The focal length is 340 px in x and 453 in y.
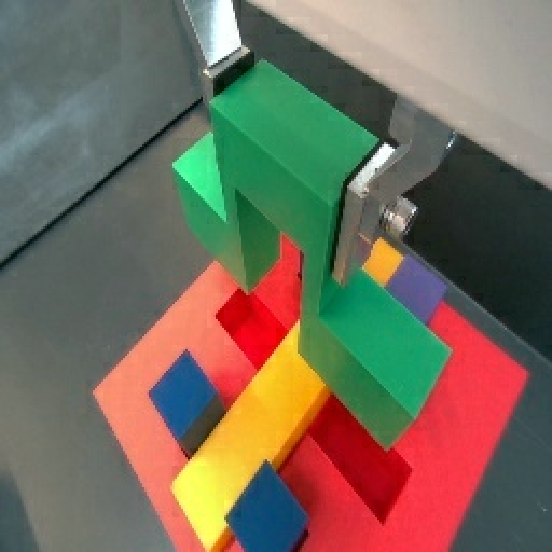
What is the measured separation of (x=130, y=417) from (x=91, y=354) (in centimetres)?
11.2

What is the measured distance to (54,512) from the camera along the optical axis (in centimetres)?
27.3

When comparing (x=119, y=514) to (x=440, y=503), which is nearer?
(x=440, y=503)

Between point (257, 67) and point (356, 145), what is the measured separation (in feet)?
0.18

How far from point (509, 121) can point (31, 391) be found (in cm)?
38.9

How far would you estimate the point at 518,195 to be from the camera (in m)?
0.25

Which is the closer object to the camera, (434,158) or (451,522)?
(434,158)

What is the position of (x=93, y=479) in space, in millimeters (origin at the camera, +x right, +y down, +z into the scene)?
(-149, 129, 281)

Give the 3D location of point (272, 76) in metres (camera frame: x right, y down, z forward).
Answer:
(0.001, -0.064, 0.143)

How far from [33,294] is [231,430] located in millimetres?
289

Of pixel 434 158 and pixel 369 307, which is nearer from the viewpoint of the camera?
pixel 434 158

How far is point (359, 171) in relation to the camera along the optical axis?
0.12 m

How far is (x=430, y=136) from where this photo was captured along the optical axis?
0.09m

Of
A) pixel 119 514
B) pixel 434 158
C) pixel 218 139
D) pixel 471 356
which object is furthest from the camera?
pixel 119 514

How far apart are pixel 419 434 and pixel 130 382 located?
212mm

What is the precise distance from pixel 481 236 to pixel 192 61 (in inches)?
16.05

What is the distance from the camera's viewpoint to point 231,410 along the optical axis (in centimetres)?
21.5

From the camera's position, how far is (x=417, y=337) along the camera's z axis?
152 millimetres

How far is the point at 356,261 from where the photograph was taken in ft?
0.43

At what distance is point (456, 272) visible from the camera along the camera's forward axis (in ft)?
1.06

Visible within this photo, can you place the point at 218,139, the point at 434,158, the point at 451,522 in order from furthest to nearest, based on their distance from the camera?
the point at 451,522
the point at 218,139
the point at 434,158

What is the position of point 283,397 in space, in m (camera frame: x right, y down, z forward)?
(0.009, 0.059, 0.216)

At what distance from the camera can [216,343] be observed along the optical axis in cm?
26.6
